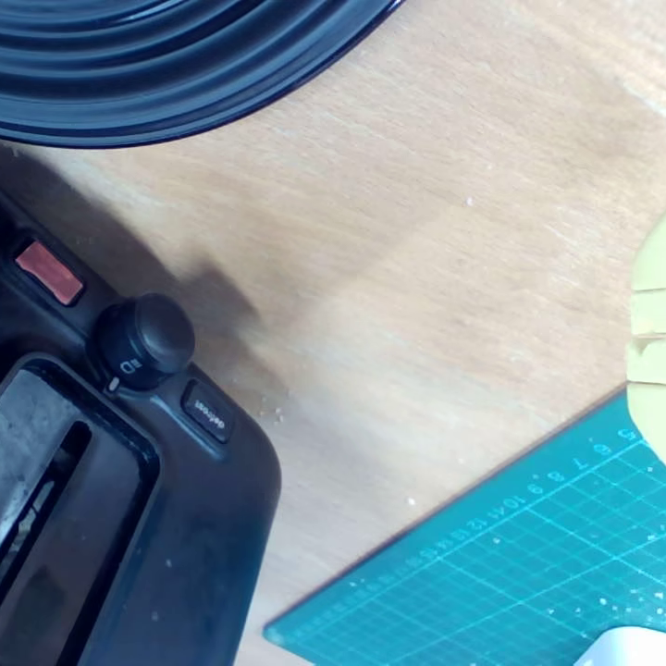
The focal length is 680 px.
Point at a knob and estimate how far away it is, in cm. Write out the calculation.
Pixel: (142, 329)
Edge pixels: (104, 364), (186, 314)
Apparent span = √((186 - 104)² + (364 - 314)²) = 96 px
Actual span ≈ 4.0 cm
Depth = focal length · actual span / apparent span = 680 · 4.0 / 96 = 28.3 cm
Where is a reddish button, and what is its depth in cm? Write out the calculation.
Pixel: (35, 260)
Edge pixels: (24, 250), (76, 296)
Apparent span = √((76 - 24)² + (296 - 250)²) = 69 px
Actual span ≈ 2.6 cm
Depth = focal length · actual span / apparent span = 680 · 2.6 / 69 = 25.6 cm
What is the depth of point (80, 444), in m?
0.257
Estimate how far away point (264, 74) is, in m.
0.234
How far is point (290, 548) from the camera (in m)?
0.464
